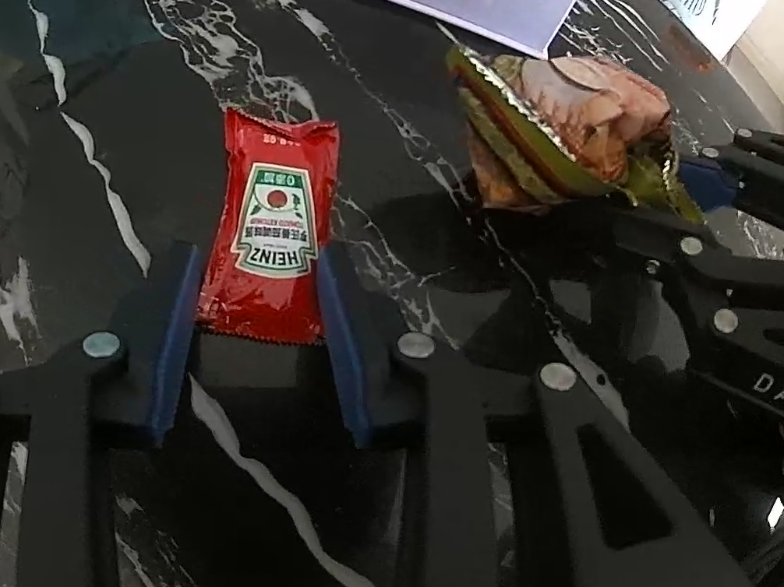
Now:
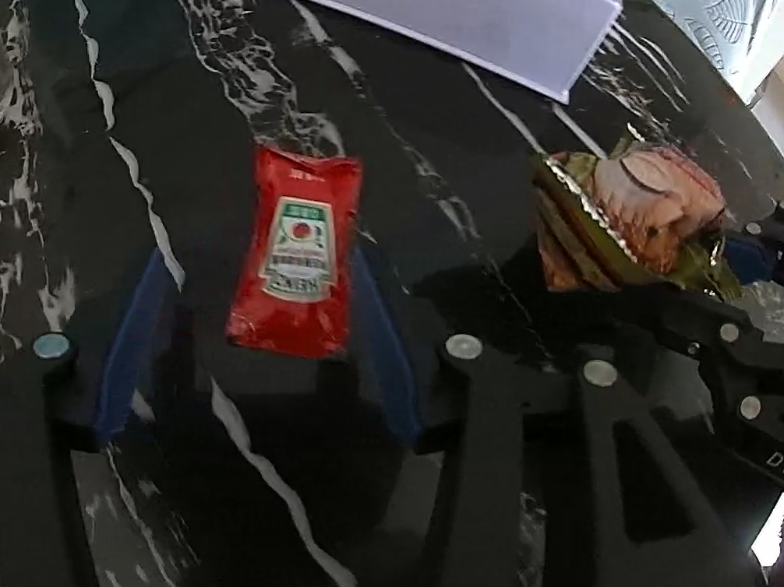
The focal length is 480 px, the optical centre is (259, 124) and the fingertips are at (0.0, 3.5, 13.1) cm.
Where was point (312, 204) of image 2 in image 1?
[287, 170]
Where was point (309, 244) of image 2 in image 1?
[286, 214]
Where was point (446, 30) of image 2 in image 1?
out of view
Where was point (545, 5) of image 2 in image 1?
out of view
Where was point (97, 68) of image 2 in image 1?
[47, 43]
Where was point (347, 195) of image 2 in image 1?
[324, 160]
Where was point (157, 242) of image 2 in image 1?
[117, 223]
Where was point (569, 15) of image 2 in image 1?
out of view
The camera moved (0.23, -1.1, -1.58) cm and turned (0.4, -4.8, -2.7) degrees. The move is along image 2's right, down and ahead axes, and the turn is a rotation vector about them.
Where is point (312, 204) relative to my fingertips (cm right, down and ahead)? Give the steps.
Match in image 1: (287, 170)
Lens distortion: small
Without the rotation = (287, 170) rotated by (-0.4, 4.8, 2.7) degrees = (325, 176)
Disparity in y = 176 − 204 = -28 px
Pixels from centre = 176 − 124 = 52 px
Depth = (focal length × move down − pixels from centre × move ahead) / disparity = (480 × (-1.1) − 52 × (-1.58)) / (-28) = (-528 − (-82.16)) / (-28) = -445.84 / (-28) = 15.9 cm
Right of the camera = (x − centre x) × depth / focal length = (312 − 259) × 15.9 / 480 = 1.8 cm
Down from the camera = (y − centre y) × depth / focal length = (204 − 124) × 15.9 / 480 = 2.6 cm
From the fingertips = (right, down, depth) − fingertips = (1.8, 2.6, 15.9) − (0.0, 3.5, 13.1) = (1.8, -0.9, 2.8) cm
Between the fingers? no
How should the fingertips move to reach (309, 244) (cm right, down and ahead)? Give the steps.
Match in image 1: (286, 214)
Lens distortion: too large to triangulate
Estimated depth ≈ 14.8 cm
Right of the camera = (x − centre x) × depth / focal length = (309 − 259) × 14.8 / 480 = 1.5 cm
Down from the camera = (y − centre y) × depth / focal length = (244 − 124) × 14.8 / 480 = 3.7 cm
From the fingertips = (right, down, depth) − fingertips = (1.5, 3.7, 14.8) − (0.0, 3.5, 13.1) = (1.5, 0.2, 1.7) cm
Between the fingers? no
